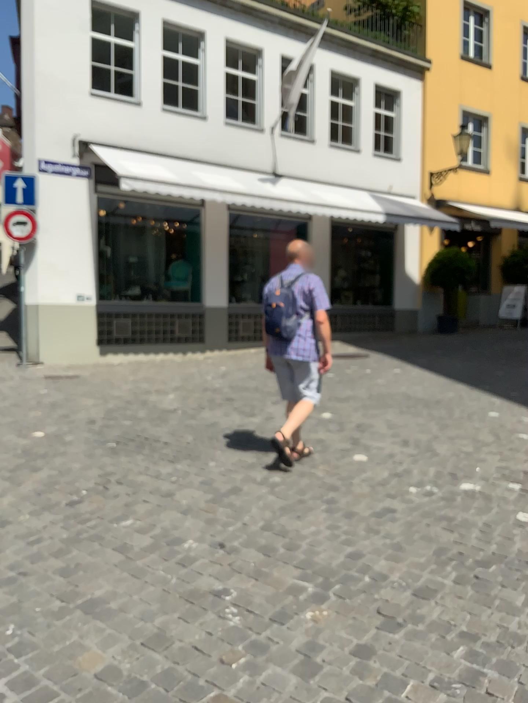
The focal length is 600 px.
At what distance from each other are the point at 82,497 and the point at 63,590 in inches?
43.9

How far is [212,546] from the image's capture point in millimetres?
3027

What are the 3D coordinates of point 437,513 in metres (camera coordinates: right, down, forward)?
(1.01, 0.97, 3.51)

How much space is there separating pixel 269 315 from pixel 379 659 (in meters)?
2.54

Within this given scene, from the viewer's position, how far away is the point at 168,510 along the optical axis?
3.49 meters

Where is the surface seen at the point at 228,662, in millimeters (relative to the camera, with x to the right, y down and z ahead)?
(-133, 1127, 2143)

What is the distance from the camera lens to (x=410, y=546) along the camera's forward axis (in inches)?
121

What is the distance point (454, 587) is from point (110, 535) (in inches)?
68.7

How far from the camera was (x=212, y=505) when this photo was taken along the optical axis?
3570 mm

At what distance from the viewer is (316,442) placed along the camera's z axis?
4.91 metres

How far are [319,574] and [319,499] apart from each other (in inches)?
36.8

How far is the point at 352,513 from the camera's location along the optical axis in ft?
11.4

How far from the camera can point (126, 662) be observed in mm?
2137

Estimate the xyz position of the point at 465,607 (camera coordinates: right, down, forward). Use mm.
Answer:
(841, 1086, 2506)

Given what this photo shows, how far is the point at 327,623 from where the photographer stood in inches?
93.1

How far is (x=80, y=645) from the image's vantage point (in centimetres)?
223
